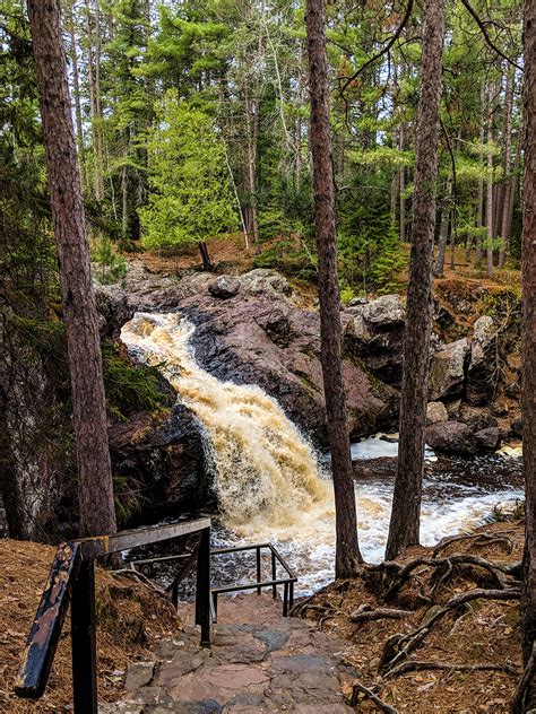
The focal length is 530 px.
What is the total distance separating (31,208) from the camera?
6.52 metres

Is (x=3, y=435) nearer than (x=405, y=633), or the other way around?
(x=405, y=633)

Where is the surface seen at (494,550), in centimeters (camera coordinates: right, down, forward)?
(234, 200, 547)

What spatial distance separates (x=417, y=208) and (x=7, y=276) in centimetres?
543

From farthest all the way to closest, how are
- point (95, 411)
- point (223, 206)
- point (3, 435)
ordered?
point (223, 206) > point (3, 435) > point (95, 411)

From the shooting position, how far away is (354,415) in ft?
54.4

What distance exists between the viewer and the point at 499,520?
1079 cm

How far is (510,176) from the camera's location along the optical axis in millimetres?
24188

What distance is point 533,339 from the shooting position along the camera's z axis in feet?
9.14

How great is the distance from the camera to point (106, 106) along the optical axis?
34.2 metres

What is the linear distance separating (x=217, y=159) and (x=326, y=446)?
16233 millimetres

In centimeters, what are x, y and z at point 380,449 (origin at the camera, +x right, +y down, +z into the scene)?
(352, 288, 1656)

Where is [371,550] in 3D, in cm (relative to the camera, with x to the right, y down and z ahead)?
(203, 381, 1040)

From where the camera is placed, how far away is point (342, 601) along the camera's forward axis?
6586 millimetres

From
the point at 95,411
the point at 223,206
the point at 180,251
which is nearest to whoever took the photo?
the point at 95,411

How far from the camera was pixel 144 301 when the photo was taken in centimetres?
2167

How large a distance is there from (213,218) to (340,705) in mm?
23527

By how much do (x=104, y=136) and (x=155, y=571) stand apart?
27602mm

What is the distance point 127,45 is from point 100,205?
1107 inches

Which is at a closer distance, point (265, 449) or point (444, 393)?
point (265, 449)

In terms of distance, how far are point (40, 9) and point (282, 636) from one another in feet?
21.4

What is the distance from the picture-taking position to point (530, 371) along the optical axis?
9.23 ft

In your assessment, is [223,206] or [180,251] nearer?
[223,206]
